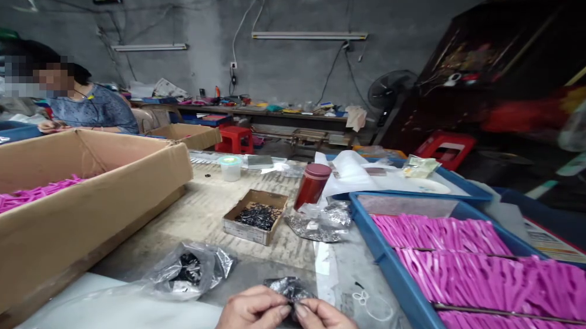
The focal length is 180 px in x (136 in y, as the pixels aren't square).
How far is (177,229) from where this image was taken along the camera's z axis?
1.299 feet

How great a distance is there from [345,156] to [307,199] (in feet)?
1.216

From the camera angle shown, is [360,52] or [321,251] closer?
[321,251]

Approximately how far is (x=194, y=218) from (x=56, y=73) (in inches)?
48.70

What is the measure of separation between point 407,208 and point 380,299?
1.096 ft

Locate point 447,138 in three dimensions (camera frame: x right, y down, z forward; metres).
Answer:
(1.562, -0.342, 2.315)

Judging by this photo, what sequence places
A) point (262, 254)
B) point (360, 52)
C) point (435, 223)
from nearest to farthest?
1. point (262, 254)
2. point (435, 223)
3. point (360, 52)

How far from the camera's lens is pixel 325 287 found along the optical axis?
1.075ft

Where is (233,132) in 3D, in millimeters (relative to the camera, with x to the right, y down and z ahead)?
(-668, -475, 1999)

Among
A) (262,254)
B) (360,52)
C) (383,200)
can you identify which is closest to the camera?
(262,254)

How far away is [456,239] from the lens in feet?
1.466

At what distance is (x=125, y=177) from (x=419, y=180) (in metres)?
0.932

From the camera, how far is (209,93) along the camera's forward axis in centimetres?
299.9

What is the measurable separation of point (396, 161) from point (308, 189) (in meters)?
0.531

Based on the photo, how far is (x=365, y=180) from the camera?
2.067 ft

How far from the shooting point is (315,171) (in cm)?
44.3

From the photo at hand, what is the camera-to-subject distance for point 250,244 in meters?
0.390

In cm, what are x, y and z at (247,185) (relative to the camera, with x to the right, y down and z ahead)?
(-16.3, 9.9, 63.3)

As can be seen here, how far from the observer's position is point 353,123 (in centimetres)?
232.0

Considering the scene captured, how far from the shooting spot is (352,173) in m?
0.699

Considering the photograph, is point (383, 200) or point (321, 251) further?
point (383, 200)

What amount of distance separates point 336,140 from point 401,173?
6.838ft
